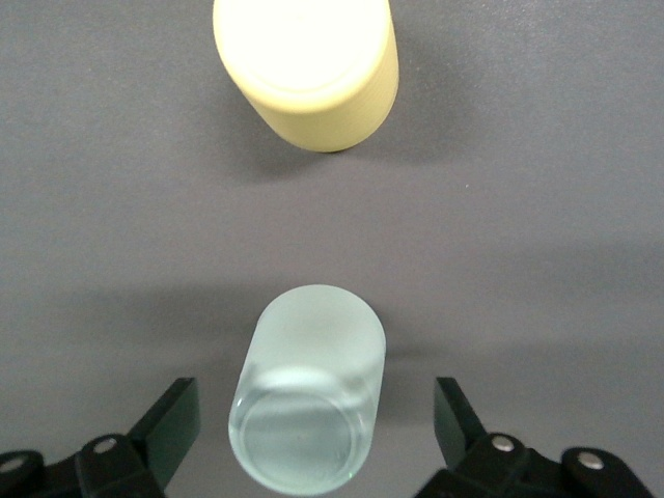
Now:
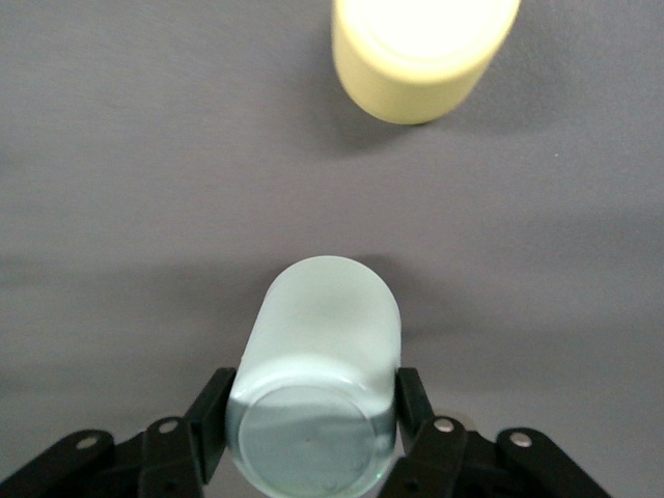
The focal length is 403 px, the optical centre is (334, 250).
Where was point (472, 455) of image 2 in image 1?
on the gripper
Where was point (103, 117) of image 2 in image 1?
[20, 135]
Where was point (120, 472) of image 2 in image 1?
on the gripper
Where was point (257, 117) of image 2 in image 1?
[176, 141]
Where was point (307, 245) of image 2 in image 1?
[226, 268]
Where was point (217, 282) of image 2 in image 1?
[136, 304]
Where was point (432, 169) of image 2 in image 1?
[348, 196]
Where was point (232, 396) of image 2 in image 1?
moved
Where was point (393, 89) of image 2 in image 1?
[281, 118]
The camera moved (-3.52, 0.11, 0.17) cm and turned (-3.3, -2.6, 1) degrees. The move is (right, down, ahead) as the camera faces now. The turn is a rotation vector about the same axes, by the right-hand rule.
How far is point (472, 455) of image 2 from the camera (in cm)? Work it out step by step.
Same point in image 1: it moves with the camera, so can't triangulate
Depth by eye ≈ 10.6 cm
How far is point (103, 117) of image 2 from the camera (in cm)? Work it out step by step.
Same point in image 1: (20, 135)
Lens distortion: small
Corrected for the turn = (20, 135) rotated by (3.3, 2.6, -1) degrees = (41, 119)
Shift in x = 41 - 103 = -62 px
Pixels from centre = 41 - 334 = -293 px
Depth = (focal length * move right - pixels from centre * move ahead) / shift = (403 * (-3.52) - (-293) * 0.17) / (-62) = (-1418.56 - (-49.81)) / (-62) = -1368.75 / (-62) = 22.1 cm
